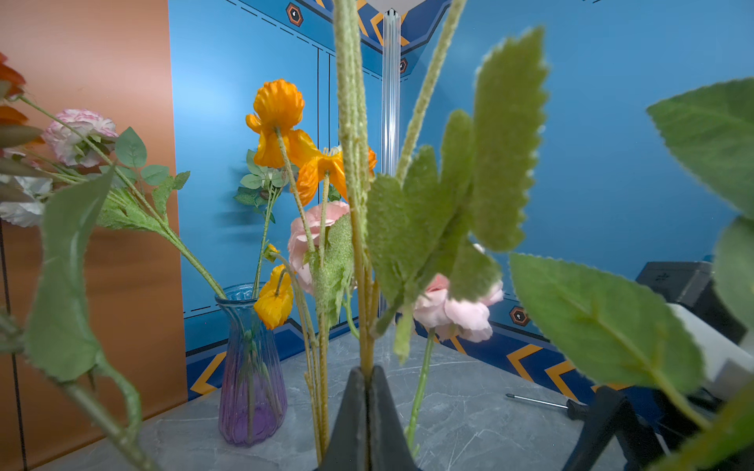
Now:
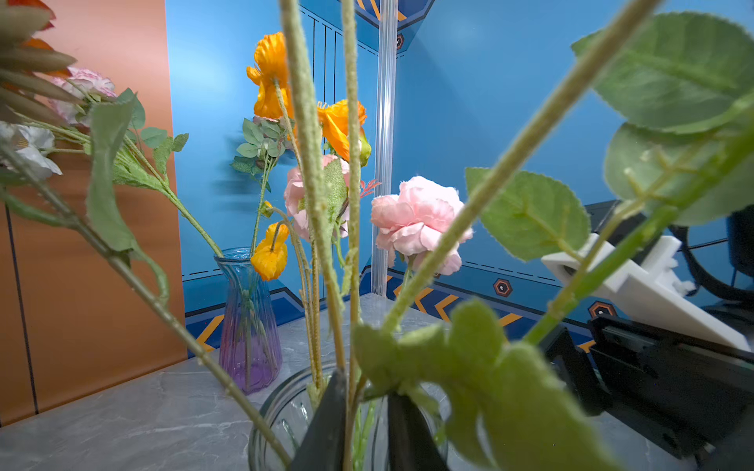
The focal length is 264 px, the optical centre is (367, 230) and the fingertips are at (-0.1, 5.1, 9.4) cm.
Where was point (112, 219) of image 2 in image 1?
[72, 330]
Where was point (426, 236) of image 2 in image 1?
[451, 308]
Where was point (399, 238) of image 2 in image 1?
[420, 308]
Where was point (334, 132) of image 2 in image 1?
[340, 178]
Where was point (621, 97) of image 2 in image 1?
[730, 180]
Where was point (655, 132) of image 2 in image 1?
out of view
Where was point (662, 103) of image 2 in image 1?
out of view
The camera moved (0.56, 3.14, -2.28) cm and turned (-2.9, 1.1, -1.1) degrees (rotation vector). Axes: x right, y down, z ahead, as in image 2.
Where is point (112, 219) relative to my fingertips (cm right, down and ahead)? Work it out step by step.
In image 1: (72, 330)
Lens distortion: small
With the camera's turn undone = (72, 330) rotated by (2.9, -1.1, 1.1) degrees = (64, 311)
Disparity in y = 311 - 219 = 92 px
Pixels from centre = 311 - 230 = 81 px
Depth = (focal length * move down - pixels from centre * move ahead) / disparity = (264 * 3.14 - 81 * (-2.28)) / 92 = (828.96 - (-184.68)) / 92 = 1013.64 / 92 = 11.0 cm
Right of the camera = (x - centre x) * depth / focal length = (112 - 367) * 11.0 / 264 = -10.6 cm
Down from the camera = (y - centre y) * depth / focal length = (219 - 230) * 11.0 / 264 = -0.5 cm
From the fingertips = (right, down, depth) - fingertips = (-10.6, -0.5, 11.0) - (-0.1, 5.1, 9.4) = (-10.5, -5.6, 1.6) cm
Would closing now pinch that exact spot? no
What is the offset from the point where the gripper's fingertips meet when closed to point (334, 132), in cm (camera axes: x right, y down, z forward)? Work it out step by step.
In image 1: (340, 178)
Lens distortion: small, but non-square pixels can throw off triangulation
Depth by eye ~ 22.2 cm
Right of the camera ~ -2.8 cm
Down from the camera ~ -7.7 cm
From the fingertips = (right, down, depth) - fingertips = (-2.8, -7.7, 22.2) - (-0.1, 5.1, 9.4) = (-2.7, -12.8, 12.8) cm
Would closing now pinch that exact spot? no
